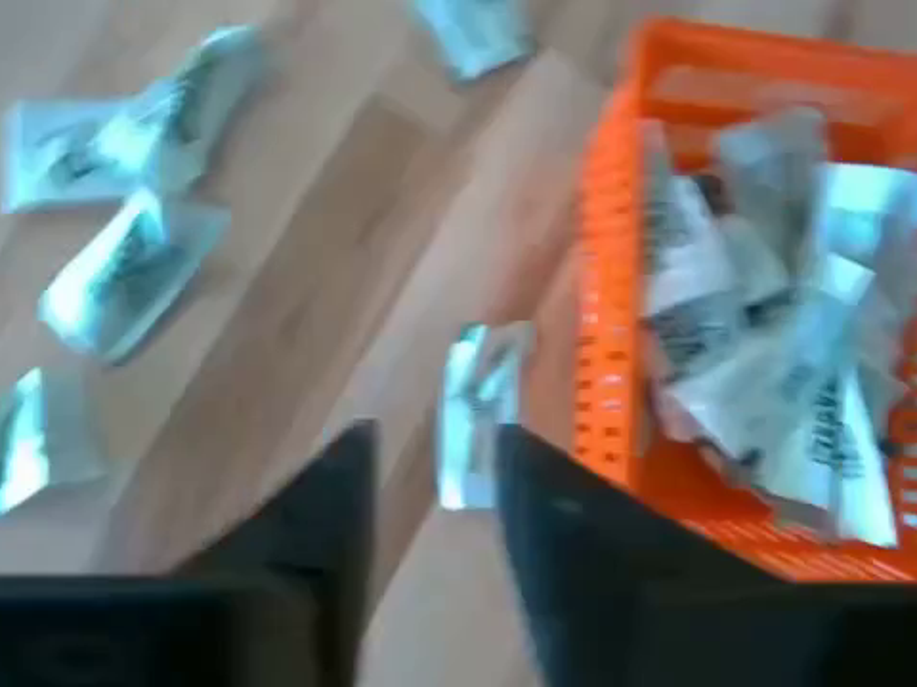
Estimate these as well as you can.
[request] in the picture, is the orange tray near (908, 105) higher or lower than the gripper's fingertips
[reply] higher
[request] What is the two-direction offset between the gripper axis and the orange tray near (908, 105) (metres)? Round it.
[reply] 0.15 m to the right, then 0.06 m up
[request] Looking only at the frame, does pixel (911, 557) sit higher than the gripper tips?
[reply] no
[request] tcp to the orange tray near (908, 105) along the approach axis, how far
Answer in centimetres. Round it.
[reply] roughly 10 cm
